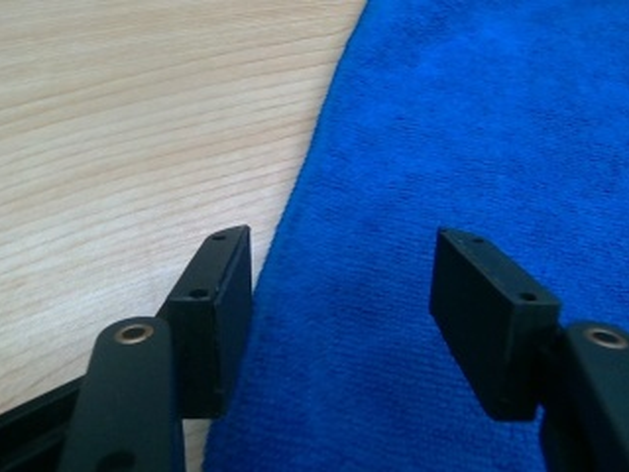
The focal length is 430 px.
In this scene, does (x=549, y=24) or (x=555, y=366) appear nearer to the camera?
(x=555, y=366)

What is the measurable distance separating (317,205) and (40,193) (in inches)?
3.73

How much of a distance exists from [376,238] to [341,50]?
0.333 feet

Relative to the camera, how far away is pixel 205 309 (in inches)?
2.78

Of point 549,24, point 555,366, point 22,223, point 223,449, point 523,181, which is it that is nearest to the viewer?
point 555,366

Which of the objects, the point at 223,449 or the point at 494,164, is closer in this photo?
the point at 223,449

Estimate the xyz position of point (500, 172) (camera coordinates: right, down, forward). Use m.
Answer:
(0.070, -0.024, 0.162)

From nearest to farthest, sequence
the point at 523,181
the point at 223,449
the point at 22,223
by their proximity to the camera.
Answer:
the point at 223,449, the point at 22,223, the point at 523,181

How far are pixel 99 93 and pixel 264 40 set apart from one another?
0.247ft

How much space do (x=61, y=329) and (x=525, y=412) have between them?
11.9cm

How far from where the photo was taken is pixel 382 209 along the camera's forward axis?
5.81 inches

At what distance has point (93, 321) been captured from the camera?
0.122 meters

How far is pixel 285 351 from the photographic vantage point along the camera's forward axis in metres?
0.117

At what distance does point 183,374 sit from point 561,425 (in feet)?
0.196

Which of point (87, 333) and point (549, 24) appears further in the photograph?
point (549, 24)

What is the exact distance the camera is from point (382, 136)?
16.3cm

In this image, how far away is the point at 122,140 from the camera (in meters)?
0.157

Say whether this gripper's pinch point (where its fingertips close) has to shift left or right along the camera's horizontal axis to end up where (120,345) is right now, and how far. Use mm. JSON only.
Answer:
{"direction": "left", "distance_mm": 35}

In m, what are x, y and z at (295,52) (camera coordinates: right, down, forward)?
(-0.008, -0.083, 0.191)

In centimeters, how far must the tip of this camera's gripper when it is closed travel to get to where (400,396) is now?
4.0

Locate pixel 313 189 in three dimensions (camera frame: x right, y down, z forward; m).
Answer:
(0.000, -0.016, 0.146)

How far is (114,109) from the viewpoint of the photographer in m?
0.164

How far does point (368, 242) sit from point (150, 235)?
72mm

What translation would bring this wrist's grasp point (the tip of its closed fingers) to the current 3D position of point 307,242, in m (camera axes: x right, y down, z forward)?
(-0.009, -0.005, 0.023)

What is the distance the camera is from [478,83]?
18.5cm

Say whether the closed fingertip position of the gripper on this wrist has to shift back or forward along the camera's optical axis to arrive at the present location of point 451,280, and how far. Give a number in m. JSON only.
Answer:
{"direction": "back", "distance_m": 0.022}

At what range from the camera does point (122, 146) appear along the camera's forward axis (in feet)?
0.511
